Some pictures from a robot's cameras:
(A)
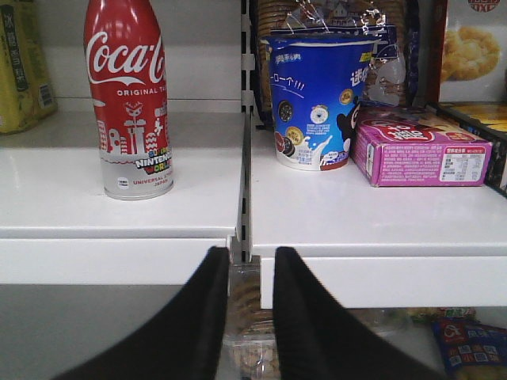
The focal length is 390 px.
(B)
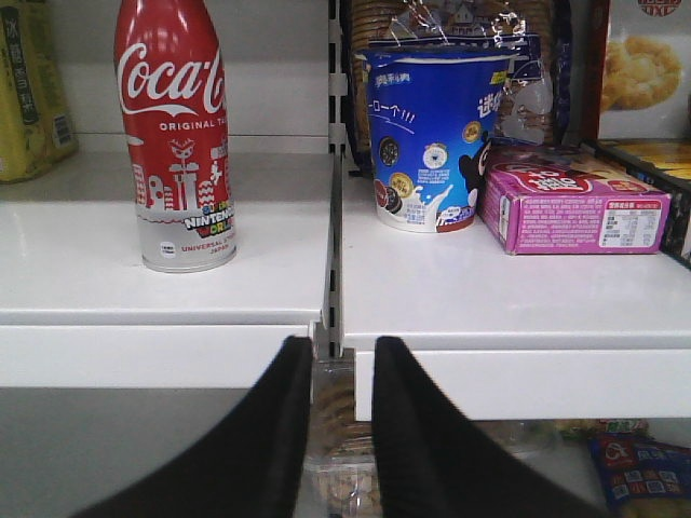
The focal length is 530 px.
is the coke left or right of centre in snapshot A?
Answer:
Left
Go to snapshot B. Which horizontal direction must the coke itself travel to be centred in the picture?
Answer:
Right
